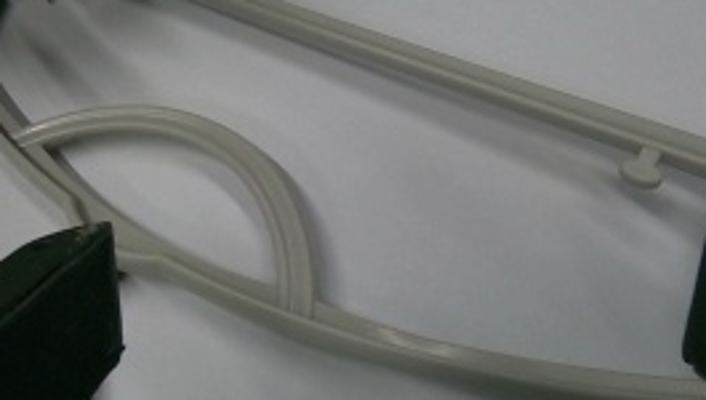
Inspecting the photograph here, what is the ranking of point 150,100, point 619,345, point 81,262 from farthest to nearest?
point 150,100
point 619,345
point 81,262

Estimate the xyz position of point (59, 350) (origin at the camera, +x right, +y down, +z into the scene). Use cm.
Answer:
(-3.4, 1.8, 6.7)

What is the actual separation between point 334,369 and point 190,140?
0.092 m

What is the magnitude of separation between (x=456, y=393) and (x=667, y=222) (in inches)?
2.94

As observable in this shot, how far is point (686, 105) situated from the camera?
179mm

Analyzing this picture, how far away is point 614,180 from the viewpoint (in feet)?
0.547

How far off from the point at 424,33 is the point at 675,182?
0.096 meters

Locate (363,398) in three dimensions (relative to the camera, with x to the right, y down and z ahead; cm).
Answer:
(0.3, 4.8, 14.0)

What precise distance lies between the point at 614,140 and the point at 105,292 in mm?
139

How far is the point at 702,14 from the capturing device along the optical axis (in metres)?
0.199

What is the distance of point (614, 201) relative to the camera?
163mm

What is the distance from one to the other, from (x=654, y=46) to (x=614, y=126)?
51 mm

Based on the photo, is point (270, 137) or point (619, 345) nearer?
point (619, 345)

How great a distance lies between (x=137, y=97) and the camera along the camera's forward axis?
206 mm

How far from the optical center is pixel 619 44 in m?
0.195

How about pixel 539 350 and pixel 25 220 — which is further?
pixel 25 220

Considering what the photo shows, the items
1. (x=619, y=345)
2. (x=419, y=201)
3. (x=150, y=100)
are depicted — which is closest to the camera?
(x=619, y=345)

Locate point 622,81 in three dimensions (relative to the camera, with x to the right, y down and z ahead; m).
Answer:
(0.086, -0.038, 0.186)

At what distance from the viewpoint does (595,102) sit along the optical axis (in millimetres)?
170

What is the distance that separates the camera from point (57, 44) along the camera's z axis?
22.3cm

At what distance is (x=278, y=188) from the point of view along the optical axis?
0.177 m
